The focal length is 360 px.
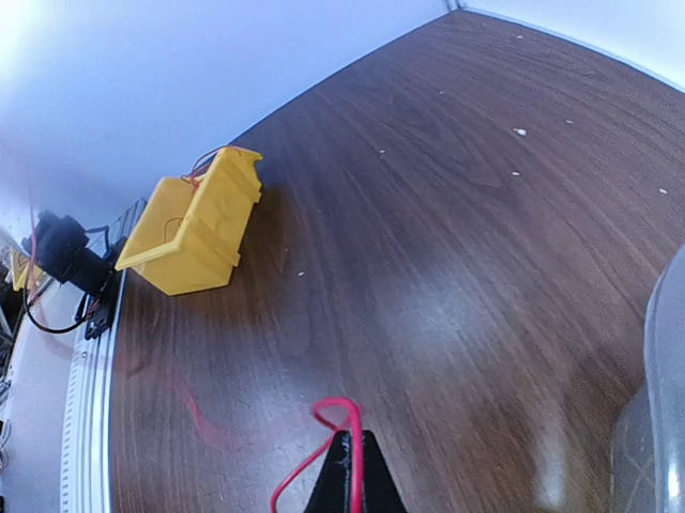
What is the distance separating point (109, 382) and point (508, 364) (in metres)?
0.431

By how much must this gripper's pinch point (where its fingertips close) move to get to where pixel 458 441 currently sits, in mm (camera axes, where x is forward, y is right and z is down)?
(88, 61, 52)

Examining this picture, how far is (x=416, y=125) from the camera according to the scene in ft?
1.188

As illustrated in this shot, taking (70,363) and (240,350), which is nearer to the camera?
(240,350)

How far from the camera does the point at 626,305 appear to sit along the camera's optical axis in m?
0.173

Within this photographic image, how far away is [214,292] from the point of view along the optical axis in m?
0.358

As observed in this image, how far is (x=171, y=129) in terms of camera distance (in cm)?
58.2

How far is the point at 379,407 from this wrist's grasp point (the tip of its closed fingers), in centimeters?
13.1

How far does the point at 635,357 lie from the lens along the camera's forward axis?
15.5cm

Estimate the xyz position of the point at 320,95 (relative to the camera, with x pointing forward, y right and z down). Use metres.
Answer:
(0.516, -0.041, -0.241)

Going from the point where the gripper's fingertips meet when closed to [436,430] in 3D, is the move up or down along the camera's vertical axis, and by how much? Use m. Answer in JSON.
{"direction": "down", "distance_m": 0.048}

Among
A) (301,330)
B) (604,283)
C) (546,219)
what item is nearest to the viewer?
(604,283)

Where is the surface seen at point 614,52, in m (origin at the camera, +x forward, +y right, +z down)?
(0.294, 0.308, -0.233)

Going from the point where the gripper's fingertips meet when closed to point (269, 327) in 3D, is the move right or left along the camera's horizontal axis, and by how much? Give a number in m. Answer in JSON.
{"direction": "left", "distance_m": 0.067}

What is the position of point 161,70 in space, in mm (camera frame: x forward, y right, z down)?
(505, -316, -313)

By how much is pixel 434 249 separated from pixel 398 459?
15.0 cm

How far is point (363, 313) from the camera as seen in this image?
0.859ft

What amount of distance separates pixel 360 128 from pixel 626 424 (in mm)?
383

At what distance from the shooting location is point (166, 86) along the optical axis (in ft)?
1.729

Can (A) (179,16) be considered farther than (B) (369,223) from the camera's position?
Yes

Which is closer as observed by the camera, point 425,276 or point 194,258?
point 425,276

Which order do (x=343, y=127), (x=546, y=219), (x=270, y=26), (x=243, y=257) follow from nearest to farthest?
(x=546, y=219), (x=243, y=257), (x=343, y=127), (x=270, y=26)

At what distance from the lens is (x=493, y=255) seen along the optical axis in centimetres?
23.8

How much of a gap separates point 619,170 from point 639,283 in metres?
0.100

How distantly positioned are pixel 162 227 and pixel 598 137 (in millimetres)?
461

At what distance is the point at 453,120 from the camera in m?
0.342

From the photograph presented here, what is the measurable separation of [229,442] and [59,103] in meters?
0.629
